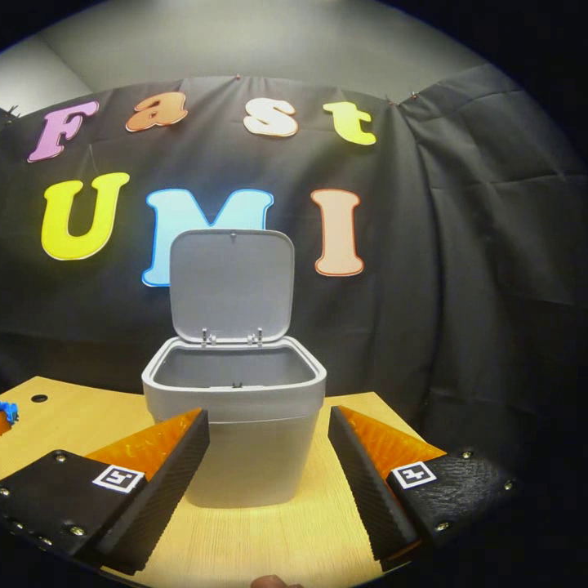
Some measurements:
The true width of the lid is 19.8 centimetres.
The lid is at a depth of 39.4 centimetres.
